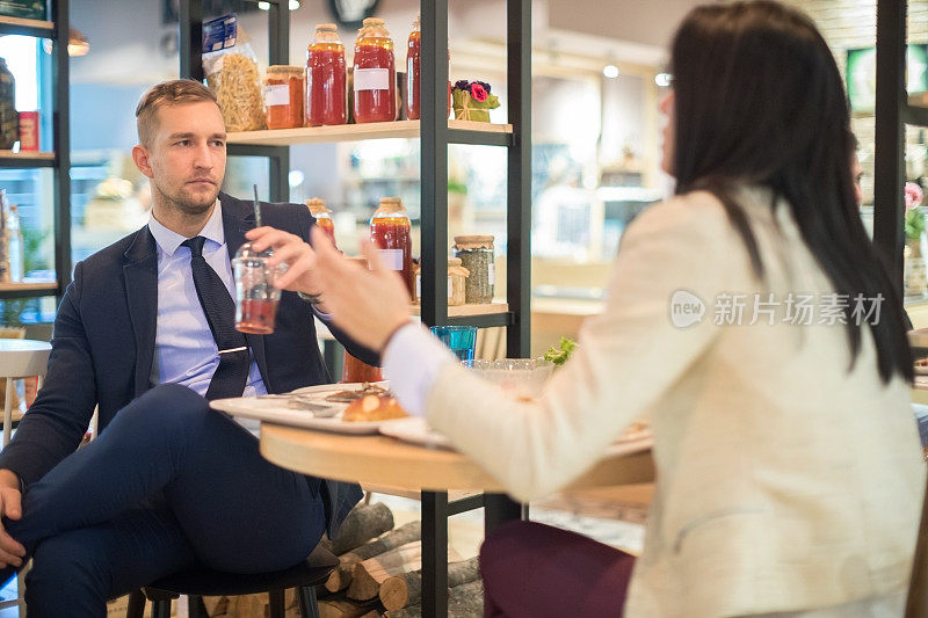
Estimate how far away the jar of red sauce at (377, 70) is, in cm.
286.9
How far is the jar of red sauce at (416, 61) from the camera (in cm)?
279.2
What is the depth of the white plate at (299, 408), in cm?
159.7
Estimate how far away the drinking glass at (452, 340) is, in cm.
224.2
